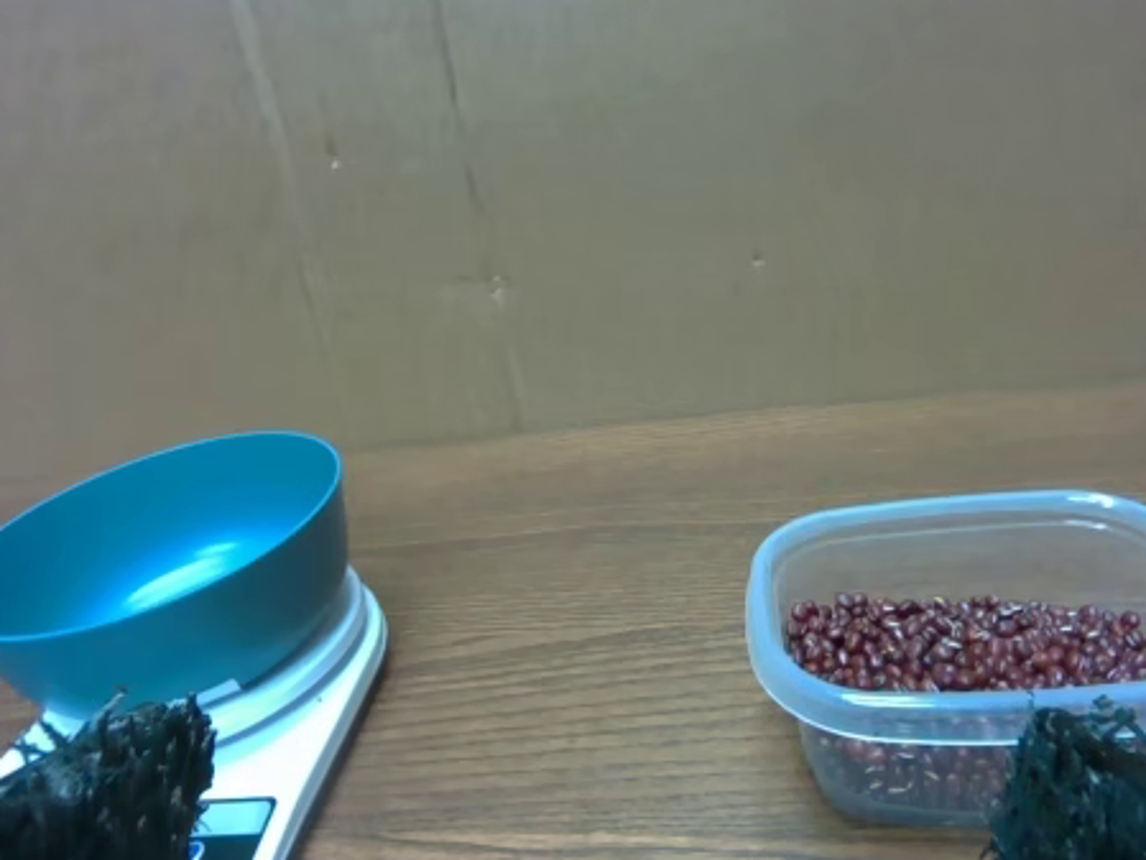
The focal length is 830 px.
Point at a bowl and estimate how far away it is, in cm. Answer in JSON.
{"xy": [1063, 549], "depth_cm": 32.7}
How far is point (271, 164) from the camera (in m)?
0.60
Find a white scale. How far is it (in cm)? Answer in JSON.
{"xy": [284, 718], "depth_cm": 35.2}
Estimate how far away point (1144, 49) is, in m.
0.50
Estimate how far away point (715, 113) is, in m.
0.54
